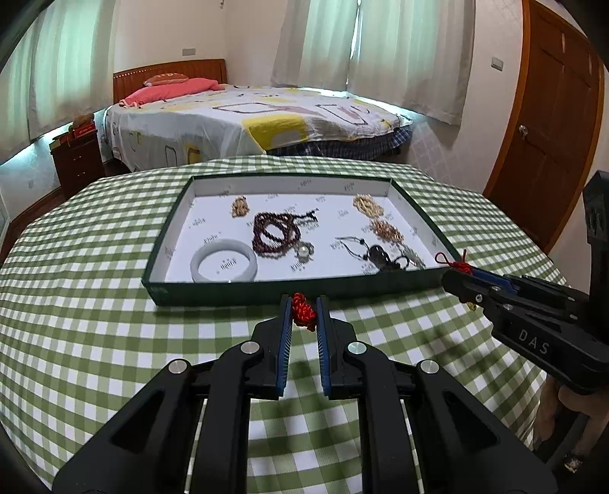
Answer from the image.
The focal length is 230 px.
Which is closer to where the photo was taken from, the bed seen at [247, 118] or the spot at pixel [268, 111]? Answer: It's the bed seen at [247, 118].
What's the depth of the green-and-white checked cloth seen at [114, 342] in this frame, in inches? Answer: Somewhere near 5.7 inches.
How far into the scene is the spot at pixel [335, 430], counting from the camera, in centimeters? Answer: Estimated at 12.5 centimeters.
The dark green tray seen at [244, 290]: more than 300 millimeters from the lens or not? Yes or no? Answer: no
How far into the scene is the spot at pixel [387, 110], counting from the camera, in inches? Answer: Roughly 57.4 inches.
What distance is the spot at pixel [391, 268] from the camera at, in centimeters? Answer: I'd estimate 24.0 centimeters.
